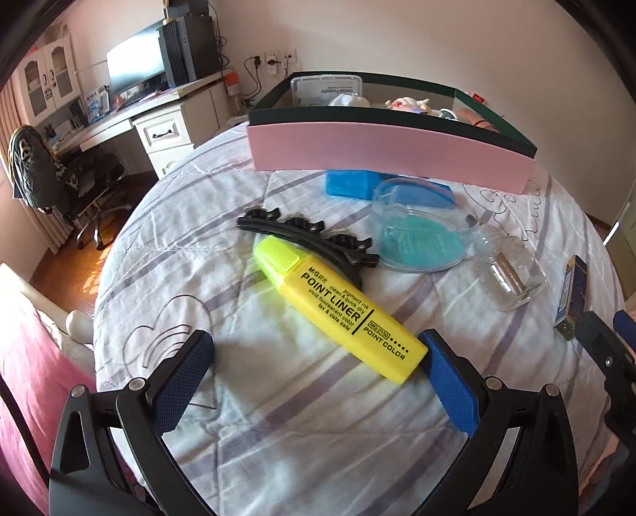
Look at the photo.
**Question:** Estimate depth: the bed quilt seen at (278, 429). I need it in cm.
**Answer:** ~8.3 cm

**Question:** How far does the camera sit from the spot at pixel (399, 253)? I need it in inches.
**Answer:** ~5.5 in

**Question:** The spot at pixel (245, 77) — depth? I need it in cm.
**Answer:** ~103.3 cm

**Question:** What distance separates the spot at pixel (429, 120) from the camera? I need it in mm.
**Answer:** ~156 mm

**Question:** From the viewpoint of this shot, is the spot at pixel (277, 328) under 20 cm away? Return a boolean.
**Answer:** True

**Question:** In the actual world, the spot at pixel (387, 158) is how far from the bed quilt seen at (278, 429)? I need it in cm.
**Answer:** ~20.5 cm

